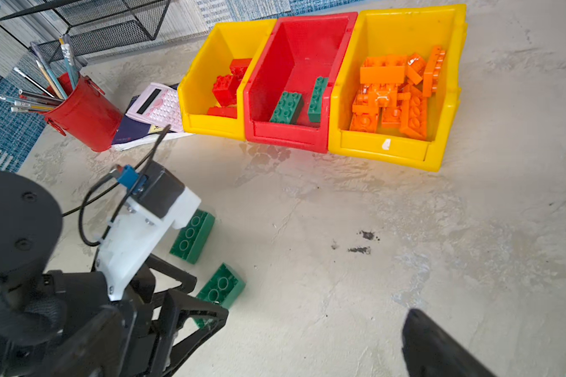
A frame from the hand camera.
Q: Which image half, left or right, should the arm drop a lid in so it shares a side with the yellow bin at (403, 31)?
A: Right
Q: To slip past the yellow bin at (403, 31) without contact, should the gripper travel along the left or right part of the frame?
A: Left
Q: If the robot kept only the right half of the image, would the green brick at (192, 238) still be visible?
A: No
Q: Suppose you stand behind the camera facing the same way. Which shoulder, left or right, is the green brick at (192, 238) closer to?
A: Left
